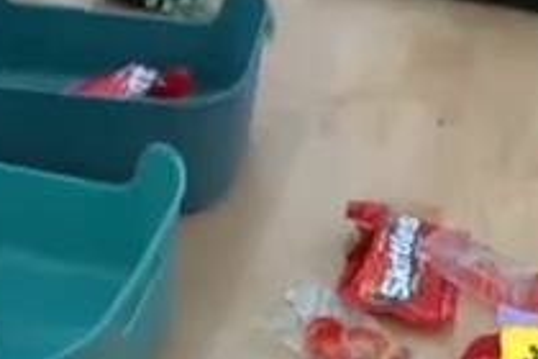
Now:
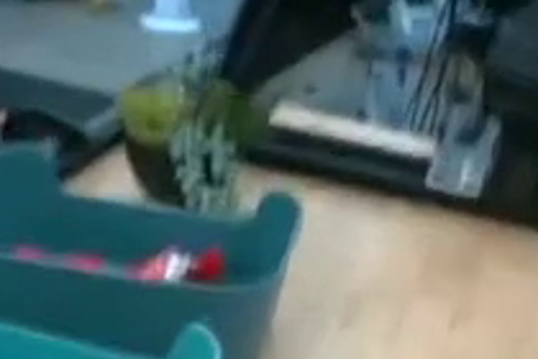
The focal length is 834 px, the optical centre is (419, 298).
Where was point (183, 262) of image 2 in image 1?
[143, 76]
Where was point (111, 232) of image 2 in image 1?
[64, 42]
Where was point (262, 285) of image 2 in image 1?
[232, 94]
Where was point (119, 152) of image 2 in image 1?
out of view
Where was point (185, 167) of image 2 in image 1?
out of view
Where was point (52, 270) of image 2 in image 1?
out of view
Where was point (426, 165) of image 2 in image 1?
out of view
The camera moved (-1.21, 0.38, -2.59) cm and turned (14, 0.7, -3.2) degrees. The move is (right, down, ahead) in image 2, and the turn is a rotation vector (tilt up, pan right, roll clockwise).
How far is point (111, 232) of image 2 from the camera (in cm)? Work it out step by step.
Match in image 1: (64, 42)
Lens distortion: small
Corrected for the turn = (64, 42) rotated by (-14, -0.7, 3.2) degrees = (77, 234)
Shift in x = 77 - 111 = -34 px
Pixels from centre = 77 - 419 = -342 px
Depth = (focal length * move right - pixels from centre * move ahead) / shift = (834 * (-1.21) - (-342) * (-2.59)) / (-34) = (-1009.14 - 885.78) / (-34) = -1894.92 / (-34) = 55.7 cm
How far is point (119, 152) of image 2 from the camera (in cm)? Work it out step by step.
Match in image 1: out of view, so can't triangulate
Depth ≈ 74.7 cm
